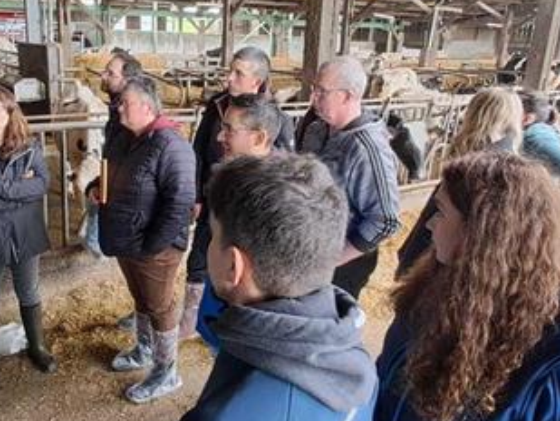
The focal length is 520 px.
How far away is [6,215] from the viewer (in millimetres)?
2667

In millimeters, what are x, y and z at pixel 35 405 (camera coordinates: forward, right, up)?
(2845, -1438, -1130)

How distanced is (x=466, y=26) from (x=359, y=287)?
3932 centimetres

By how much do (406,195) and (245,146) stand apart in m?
4.23

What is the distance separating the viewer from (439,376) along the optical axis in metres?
1.24

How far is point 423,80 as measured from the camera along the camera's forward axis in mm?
13827

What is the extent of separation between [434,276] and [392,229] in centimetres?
134

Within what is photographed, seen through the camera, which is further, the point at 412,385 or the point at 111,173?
the point at 111,173

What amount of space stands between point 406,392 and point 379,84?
1049 cm

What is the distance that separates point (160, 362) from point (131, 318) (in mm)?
803

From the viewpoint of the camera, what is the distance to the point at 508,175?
4.06ft

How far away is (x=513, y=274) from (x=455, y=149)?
181 cm

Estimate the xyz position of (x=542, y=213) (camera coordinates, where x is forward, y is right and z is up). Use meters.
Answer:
(1.22, 0.52, 0.00)

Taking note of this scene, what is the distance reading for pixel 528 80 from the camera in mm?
8192

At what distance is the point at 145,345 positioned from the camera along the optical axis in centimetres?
329

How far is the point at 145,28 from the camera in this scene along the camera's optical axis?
2944 cm

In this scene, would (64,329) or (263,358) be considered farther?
(64,329)

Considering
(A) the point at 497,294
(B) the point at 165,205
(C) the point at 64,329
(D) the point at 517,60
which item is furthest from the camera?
(D) the point at 517,60

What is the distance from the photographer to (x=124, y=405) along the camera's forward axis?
2.97 m

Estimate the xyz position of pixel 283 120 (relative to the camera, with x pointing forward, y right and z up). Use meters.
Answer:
(3.14, -0.02, 0.53)

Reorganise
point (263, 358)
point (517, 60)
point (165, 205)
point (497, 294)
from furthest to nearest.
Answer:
point (517, 60), point (165, 205), point (497, 294), point (263, 358)

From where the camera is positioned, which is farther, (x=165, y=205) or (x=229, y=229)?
(x=165, y=205)

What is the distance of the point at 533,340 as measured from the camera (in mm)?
1191
